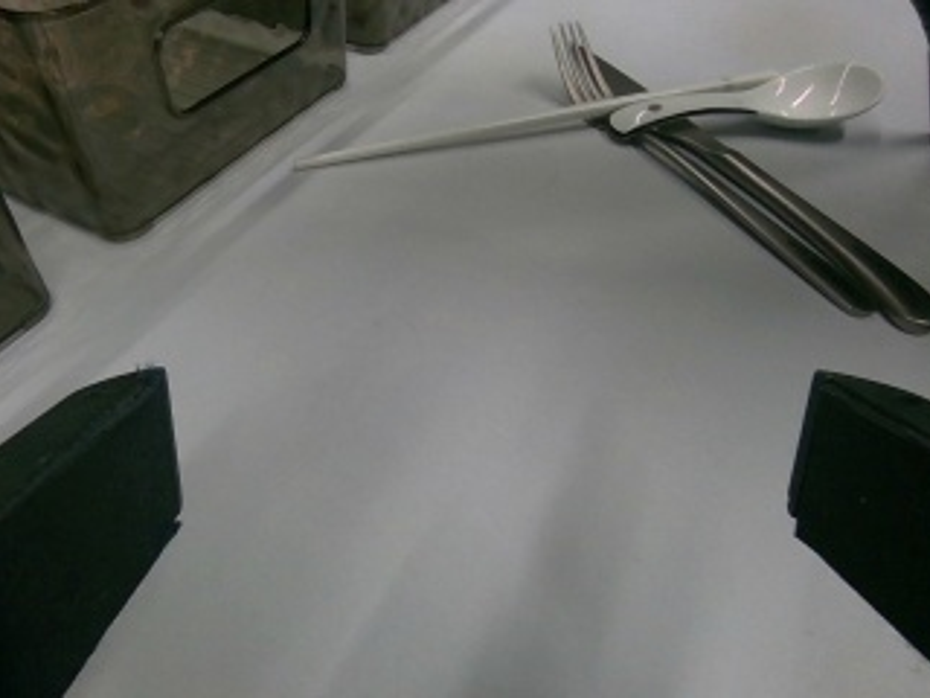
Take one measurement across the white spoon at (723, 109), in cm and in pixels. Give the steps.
Real size ≈ 12.7 cm
Endpoints: (614, 125), (882, 87)
Size in pixels = sqrt((882 - 614)^2 + (125 - 87)^2) = 271 px
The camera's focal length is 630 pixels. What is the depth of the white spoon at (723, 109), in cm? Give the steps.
Distance = focal length * real size / size in pixels = 630 * 12.7 / 271 = 29.5 cm
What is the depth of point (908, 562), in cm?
6.6
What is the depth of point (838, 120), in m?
0.29
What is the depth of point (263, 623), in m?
0.14
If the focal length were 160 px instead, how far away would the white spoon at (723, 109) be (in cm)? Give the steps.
Distance = focal length * real size / size in pixels = 160 * 12.7 / 271 = 7.5 cm
